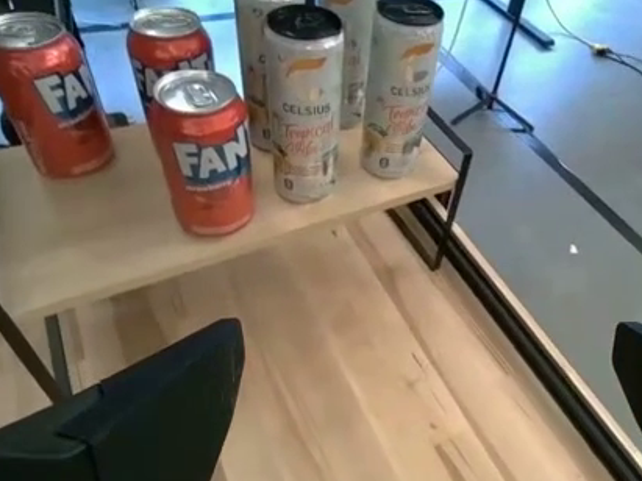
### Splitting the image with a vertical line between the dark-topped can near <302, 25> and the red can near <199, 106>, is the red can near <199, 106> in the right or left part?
left

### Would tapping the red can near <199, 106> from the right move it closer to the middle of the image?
no

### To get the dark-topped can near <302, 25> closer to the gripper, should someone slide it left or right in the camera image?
right

